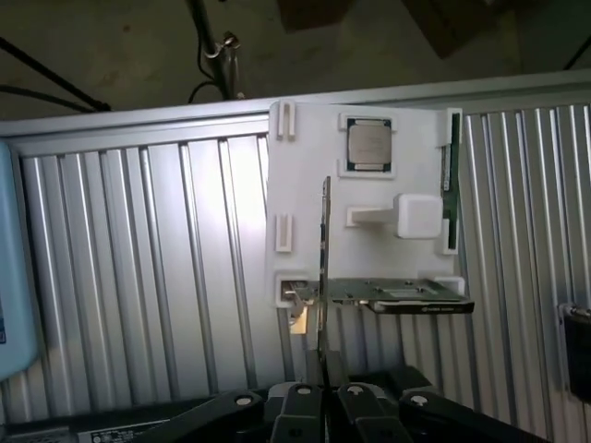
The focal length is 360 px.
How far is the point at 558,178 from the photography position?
1.303 feet

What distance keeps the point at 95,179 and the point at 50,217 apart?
5.8 cm

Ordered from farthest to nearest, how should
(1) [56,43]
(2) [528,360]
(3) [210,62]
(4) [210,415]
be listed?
(1) [56,43]
(3) [210,62]
(2) [528,360]
(4) [210,415]

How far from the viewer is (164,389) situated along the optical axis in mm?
363

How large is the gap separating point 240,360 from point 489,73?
1.36m

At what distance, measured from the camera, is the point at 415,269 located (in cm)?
37.2

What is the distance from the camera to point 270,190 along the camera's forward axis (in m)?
0.36

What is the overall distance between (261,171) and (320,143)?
6.6 centimetres

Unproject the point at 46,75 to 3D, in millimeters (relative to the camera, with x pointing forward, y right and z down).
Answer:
(726, -502, -305)

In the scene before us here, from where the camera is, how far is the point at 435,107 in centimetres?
38.3

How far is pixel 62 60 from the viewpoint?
116.8 centimetres

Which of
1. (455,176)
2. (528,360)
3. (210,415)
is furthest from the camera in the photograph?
(528,360)

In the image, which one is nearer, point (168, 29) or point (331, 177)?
point (331, 177)

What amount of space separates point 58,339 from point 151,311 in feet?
0.31

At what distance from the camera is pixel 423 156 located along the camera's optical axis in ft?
1.23

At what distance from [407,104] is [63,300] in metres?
0.40

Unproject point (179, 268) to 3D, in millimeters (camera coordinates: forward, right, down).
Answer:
(366, -116, 43)

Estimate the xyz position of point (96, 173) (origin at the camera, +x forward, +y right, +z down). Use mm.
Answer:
(357, -196, -51)

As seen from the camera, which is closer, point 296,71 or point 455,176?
point 455,176

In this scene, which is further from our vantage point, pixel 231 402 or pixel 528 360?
pixel 528 360

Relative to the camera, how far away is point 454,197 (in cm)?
35.4

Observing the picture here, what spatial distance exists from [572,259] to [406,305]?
23.8cm

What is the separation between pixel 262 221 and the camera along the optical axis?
37.1cm
